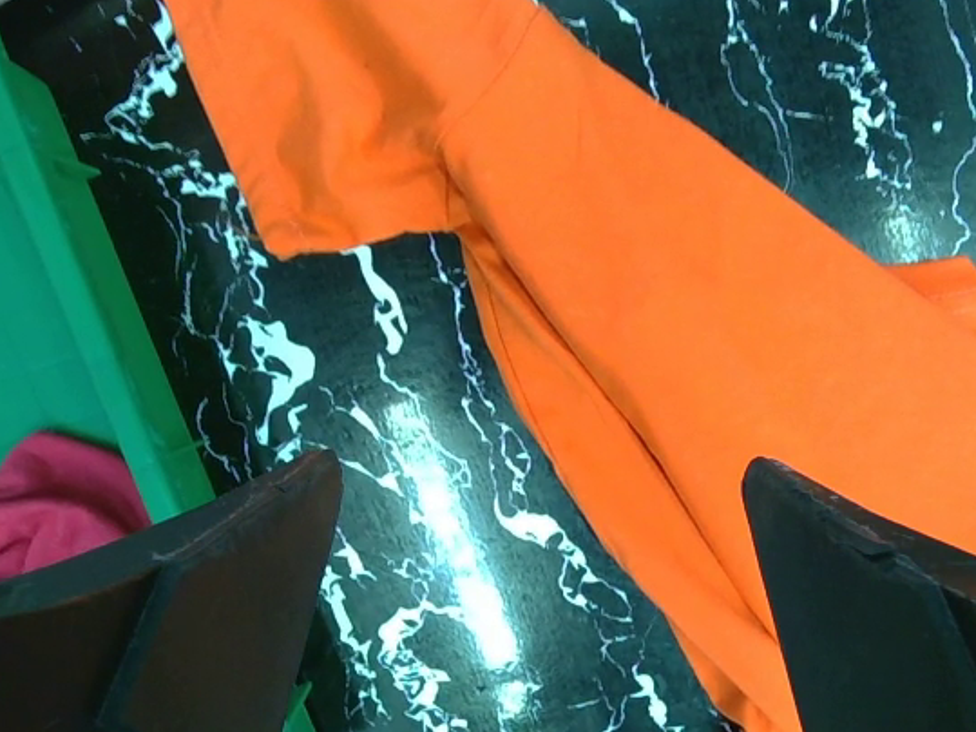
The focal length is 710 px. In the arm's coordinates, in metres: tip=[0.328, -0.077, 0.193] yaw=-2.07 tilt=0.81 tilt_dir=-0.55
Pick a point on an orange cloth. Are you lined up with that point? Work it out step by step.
Orange cloth: at (683, 328)
Spot straight below the gripper: (524, 404)
Gap right in the image ≈ 0.067 m
Gap up in the image ≈ 0.036 m
Image right, in the arm's axes = (cos(yaw), sin(yaw)) = (cos(-2.07), sin(-2.07)) = (-0.479, -0.878)
Image up, in the arm's axes = (-sin(yaw), cos(yaw)) = (0.878, -0.479)
Move = gap right × image right + gap up × image up = 0.067 × (-0.479, -0.878) + 0.036 × (0.878, -0.479) = (0.000, -0.076) m
Goal = tip + move = (0.328, -0.077) + (0.000, -0.076) = (0.328, -0.153) m
Length of the move = √(0.000² + (-0.076)²) = 0.076 m
Lined up (within 0.02 m)? 0.076 ≥ 0.02, so no
